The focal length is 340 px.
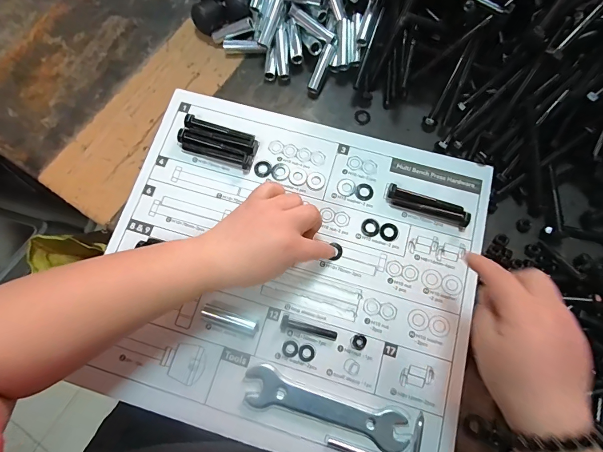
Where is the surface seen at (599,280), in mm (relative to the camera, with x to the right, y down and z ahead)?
(288, 53, 331)

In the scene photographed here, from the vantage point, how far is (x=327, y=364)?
1.083ft

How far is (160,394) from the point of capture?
1.075 ft

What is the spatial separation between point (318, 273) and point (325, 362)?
0.284ft

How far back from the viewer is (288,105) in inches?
16.41

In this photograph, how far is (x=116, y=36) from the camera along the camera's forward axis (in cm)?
45.9

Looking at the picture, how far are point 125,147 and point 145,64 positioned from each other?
12.1cm

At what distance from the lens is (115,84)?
436mm

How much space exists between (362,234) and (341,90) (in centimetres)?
18.7

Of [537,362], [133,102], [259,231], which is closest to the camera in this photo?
[537,362]

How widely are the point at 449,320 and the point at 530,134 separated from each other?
21.4 cm

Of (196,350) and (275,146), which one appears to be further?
(275,146)

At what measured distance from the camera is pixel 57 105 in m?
0.428

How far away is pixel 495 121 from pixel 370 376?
0.979 ft

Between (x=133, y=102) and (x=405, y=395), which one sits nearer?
(x=405, y=395)

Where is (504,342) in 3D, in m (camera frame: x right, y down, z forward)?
(0.138, 0.079, 0.233)

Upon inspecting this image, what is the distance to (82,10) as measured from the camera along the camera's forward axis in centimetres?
47.4

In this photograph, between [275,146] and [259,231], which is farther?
[275,146]

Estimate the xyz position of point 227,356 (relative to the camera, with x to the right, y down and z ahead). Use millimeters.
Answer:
(-72, 127, 333)

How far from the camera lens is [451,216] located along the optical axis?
0.363 m

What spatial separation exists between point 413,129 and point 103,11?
0.449 meters

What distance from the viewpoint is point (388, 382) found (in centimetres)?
32.4

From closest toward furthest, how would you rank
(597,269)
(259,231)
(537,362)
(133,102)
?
(537,362) → (259,231) → (597,269) → (133,102)
